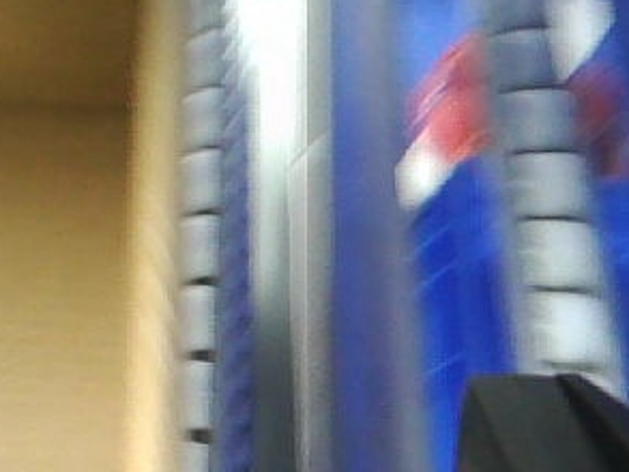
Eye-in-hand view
Taking depth into account, the point at (x=71, y=13) and the point at (x=333, y=312) are 0.158 metres apart.
Taking depth into account, the point at (x=344, y=164) and the point at (x=93, y=460) are 0.156 metres apart.
Taking depth into account, the point at (x=335, y=222) and the point at (x=16, y=290) are 0.134 metres apart.
From the lens, the point at (x=333, y=312) is about 0.424 metres away.
Along the camera's viewing axis, the point at (x=71, y=13) is 0.411 metres out.
The point at (x=335, y=222) has a depth from the camera of 0.435 metres.
Along the camera's viewing axis, the point at (x=344, y=164) is 0.445 metres out.
